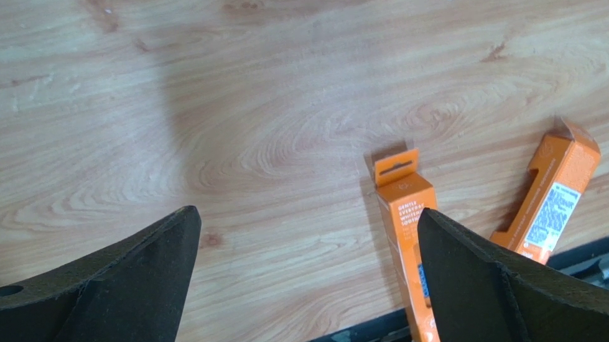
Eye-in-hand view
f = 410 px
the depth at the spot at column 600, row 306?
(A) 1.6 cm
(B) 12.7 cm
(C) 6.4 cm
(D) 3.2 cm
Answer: C
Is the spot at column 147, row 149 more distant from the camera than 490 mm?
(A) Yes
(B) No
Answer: B
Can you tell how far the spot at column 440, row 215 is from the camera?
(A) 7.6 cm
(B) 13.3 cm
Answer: B
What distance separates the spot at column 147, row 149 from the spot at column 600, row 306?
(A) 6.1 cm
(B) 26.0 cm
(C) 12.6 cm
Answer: B
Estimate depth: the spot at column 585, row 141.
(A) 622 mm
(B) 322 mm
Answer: B
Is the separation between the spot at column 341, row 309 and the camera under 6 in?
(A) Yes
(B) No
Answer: B
